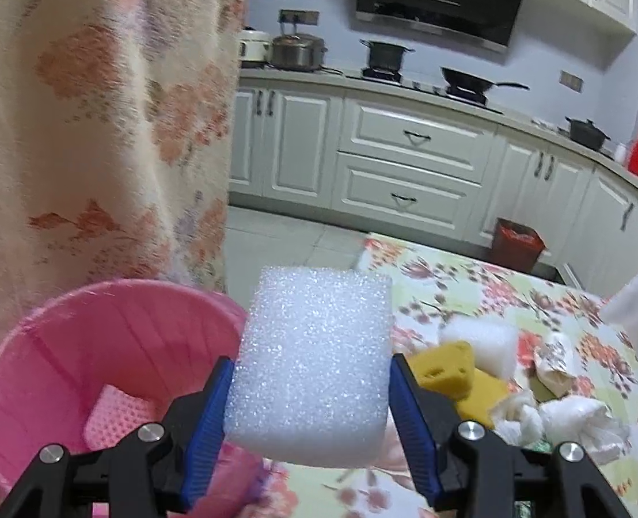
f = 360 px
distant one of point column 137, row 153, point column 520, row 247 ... point column 520, row 247
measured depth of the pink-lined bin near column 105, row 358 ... 31.1 cm
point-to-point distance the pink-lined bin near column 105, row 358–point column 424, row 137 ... 157.9 cm
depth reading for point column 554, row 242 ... 160.0 cm
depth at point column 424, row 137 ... 154.6 cm
